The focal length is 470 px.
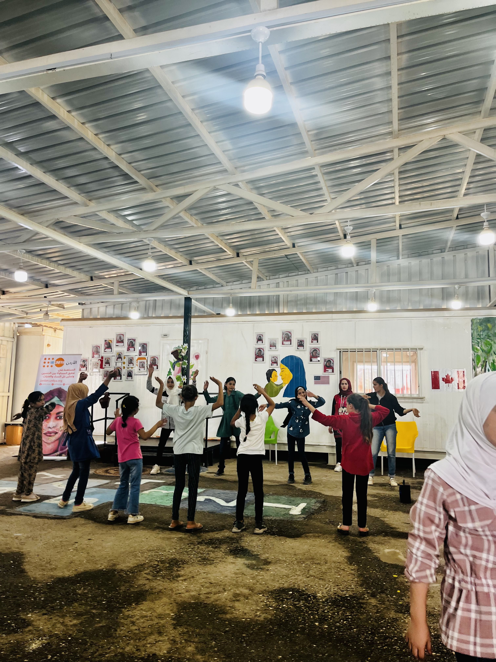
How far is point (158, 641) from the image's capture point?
280 centimetres

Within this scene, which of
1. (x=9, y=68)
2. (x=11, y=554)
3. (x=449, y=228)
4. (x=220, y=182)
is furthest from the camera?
(x=449, y=228)

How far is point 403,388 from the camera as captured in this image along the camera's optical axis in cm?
1003

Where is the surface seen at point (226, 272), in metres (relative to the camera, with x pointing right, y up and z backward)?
(-0.52, 1.42, -11.55)

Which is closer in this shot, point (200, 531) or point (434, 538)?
point (434, 538)

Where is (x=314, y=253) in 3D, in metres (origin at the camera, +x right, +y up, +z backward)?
(1.48, 1.74, -10.53)

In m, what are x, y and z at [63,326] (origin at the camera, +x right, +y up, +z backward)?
(-5.58, 0.12, -14.23)

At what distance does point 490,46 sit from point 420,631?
5295mm

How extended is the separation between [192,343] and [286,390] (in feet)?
8.69

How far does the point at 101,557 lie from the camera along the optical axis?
13.8 feet

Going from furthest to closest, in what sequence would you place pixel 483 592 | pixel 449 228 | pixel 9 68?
1. pixel 449 228
2. pixel 9 68
3. pixel 483 592

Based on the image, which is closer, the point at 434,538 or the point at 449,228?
the point at 434,538

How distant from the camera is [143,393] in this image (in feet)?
38.7

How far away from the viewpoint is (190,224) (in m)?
8.02

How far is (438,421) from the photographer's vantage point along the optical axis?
31.9 feet

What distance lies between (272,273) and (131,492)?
7.73 metres

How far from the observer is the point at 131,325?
12.2 m

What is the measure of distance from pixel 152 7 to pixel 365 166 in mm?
4075

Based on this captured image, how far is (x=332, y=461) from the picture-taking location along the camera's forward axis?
10.2 m

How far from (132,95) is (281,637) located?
4.67 metres

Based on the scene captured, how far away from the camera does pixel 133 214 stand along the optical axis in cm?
752

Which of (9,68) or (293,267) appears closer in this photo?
(9,68)

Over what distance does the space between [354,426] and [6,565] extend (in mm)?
3375
